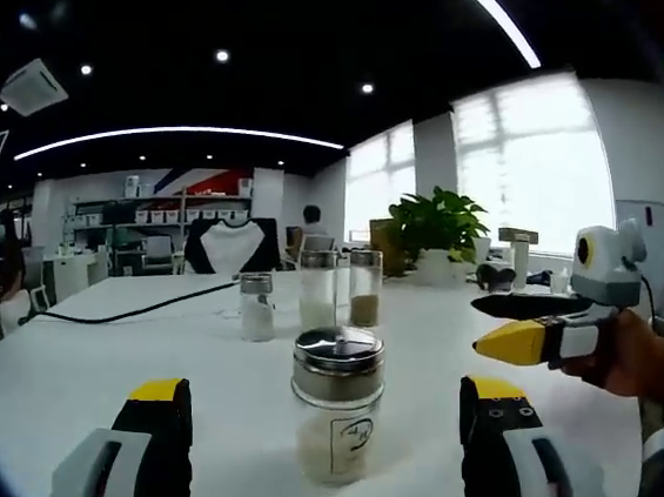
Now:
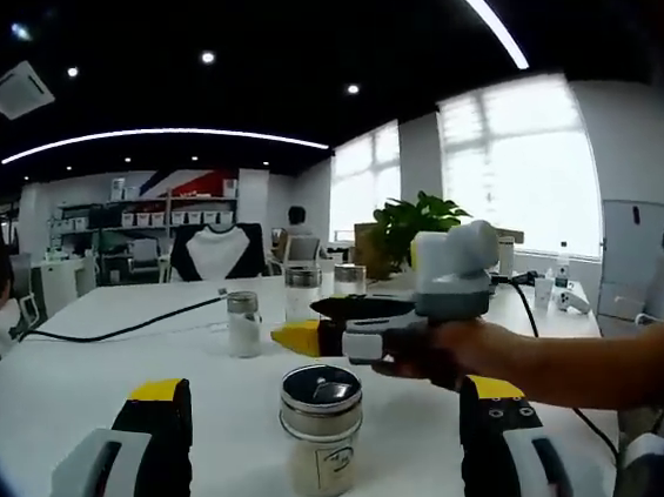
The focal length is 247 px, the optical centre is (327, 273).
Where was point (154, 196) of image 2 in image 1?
[169, 194]
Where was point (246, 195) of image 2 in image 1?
[261, 194]
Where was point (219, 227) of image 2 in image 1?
[233, 222]
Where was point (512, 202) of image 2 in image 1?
[527, 203]
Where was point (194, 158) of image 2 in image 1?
[209, 156]
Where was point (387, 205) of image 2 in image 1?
[402, 200]
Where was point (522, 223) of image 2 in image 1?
[535, 225]
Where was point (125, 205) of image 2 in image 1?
[139, 202]
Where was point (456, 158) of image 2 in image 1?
[471, 158]
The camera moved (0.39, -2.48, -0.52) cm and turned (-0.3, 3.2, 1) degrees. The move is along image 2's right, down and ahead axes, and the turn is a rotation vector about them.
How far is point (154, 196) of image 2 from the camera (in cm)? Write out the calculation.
In image 1: (169, 194)
Lens distortion: too large to triangulate
Estimated depth: about 395.2 cm
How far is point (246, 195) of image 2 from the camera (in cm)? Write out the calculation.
In image 1: (261, 194)
Lens distortion: small
Corrected for the turn = (261, 194) rotated by (0.3, -3.2, -1) degrees = (244, 193)
Disparity in x = 244 - 246 = -2 px, too small to triangulate
Estimated depth: about 484.2 cm
